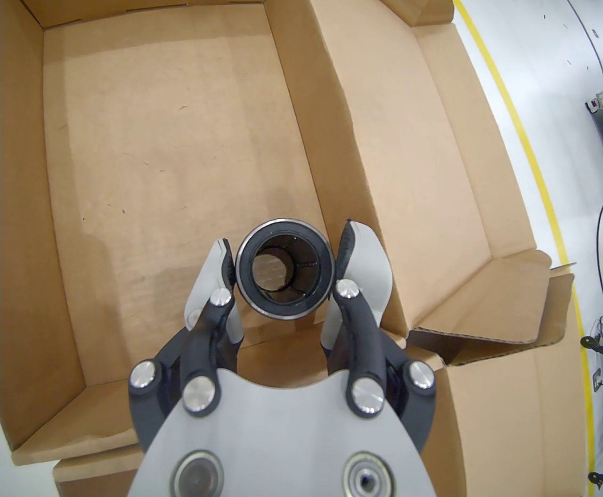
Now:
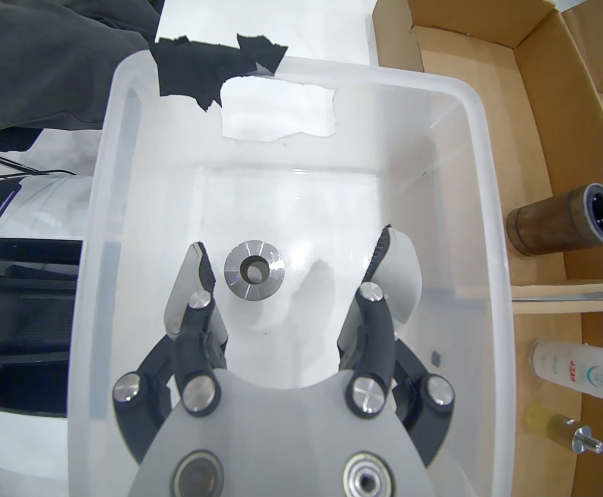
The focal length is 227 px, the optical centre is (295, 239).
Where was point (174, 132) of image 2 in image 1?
out of view
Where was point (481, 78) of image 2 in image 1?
[199, 65]
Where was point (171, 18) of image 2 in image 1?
out of view
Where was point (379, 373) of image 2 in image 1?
on the gripper
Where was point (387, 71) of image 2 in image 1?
out of view
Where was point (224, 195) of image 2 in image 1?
out of view
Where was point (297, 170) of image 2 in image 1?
out of view
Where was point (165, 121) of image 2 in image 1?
out of view
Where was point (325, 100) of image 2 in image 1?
out of view
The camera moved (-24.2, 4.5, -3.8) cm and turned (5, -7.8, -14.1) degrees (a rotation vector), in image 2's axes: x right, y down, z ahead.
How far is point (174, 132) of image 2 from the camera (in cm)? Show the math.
In image 1: out of view, so can't triangulate
Estimated depth ≈ 16.1 cm
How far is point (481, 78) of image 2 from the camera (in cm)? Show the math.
In image 1: (199, 65)
Lens distortion: too large to triangulate
Estimated depth ≈ 24.7 cm
